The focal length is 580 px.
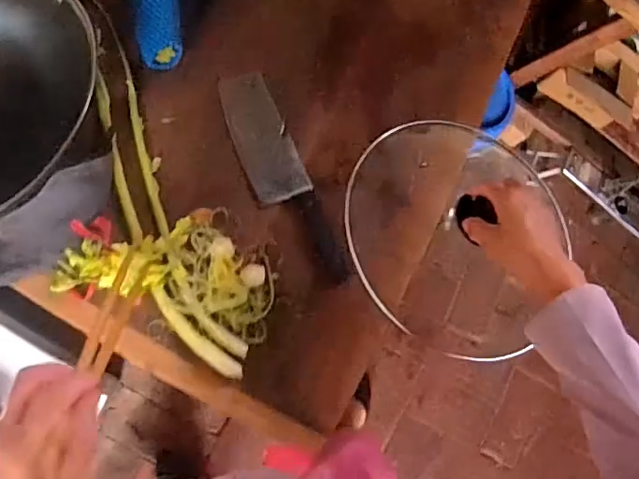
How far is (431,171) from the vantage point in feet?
2.370

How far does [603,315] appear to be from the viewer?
39.1 centimetres

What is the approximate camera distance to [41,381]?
0.283 metres

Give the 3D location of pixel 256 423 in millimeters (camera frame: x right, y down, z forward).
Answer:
(-68, 199, 601)

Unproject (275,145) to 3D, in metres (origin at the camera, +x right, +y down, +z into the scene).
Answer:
(-0.051, -0.111, 0.676)

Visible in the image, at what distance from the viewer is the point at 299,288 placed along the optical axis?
651 mm

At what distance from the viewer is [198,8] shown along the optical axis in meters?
0.709

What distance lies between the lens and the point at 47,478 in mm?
258

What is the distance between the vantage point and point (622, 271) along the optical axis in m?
1.730

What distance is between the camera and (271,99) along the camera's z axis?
69.7cm

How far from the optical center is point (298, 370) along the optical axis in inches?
24.63

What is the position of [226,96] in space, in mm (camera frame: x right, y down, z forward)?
(-112, -176, 684)
